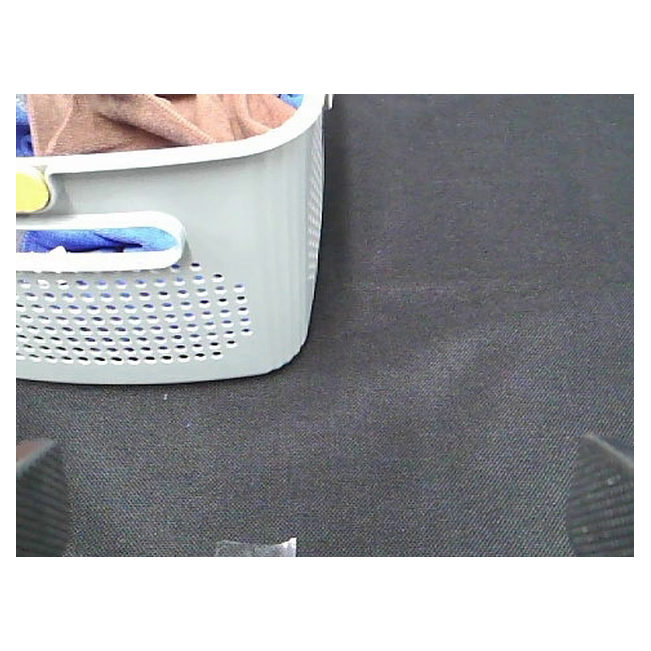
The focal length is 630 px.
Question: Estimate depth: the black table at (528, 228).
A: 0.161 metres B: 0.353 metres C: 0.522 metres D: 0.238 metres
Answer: C

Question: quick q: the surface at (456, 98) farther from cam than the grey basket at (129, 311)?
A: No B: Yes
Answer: B

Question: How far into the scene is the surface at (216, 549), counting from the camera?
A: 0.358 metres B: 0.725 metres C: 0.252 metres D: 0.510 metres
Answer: A

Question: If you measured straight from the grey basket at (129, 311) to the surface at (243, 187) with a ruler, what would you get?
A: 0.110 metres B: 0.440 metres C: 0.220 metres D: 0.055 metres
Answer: A

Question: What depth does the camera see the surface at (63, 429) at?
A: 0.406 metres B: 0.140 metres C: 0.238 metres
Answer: A

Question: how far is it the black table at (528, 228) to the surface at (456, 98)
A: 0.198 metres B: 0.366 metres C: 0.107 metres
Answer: A

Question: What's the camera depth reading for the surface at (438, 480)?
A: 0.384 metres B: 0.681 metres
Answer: A

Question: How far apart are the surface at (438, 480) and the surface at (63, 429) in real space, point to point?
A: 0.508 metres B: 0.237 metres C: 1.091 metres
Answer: B

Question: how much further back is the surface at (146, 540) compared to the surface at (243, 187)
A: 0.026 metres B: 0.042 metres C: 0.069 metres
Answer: C

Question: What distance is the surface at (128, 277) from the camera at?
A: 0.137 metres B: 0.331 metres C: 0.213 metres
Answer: B

